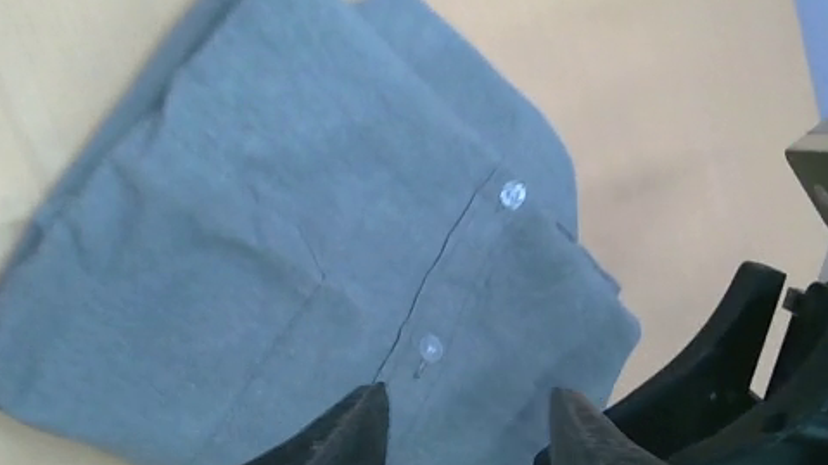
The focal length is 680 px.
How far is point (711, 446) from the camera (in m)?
0.208
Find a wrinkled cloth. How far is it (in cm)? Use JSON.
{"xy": [318, 206], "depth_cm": 26.8}
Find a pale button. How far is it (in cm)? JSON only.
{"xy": [514, 192], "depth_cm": 33.2}
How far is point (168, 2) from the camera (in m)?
0.250
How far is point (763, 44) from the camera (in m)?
0.534
